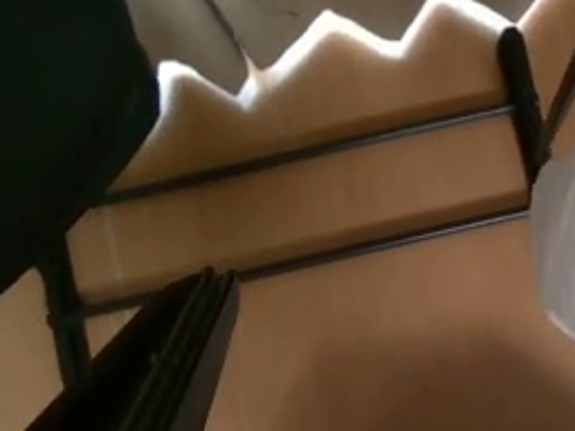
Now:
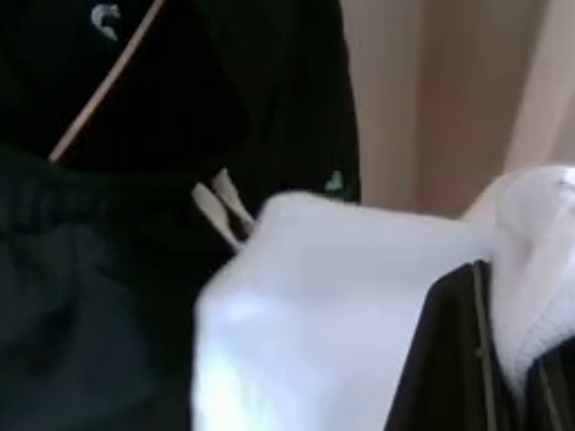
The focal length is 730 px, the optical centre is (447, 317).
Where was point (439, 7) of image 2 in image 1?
out of view
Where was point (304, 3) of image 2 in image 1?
out of view
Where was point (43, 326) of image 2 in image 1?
out of view
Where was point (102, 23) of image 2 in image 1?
out of view
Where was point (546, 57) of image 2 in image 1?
out of view
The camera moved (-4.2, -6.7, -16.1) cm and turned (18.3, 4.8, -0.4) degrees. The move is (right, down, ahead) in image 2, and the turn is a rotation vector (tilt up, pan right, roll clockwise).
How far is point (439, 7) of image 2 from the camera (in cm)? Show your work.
Same point in image 1: out of view, so can't triangulate
Depth by eye ≈ 71.4 cm
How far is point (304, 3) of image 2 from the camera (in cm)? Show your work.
Same point in image 1: out of view, so can't triangulate
Depth by eye ≈ 45.6 cm
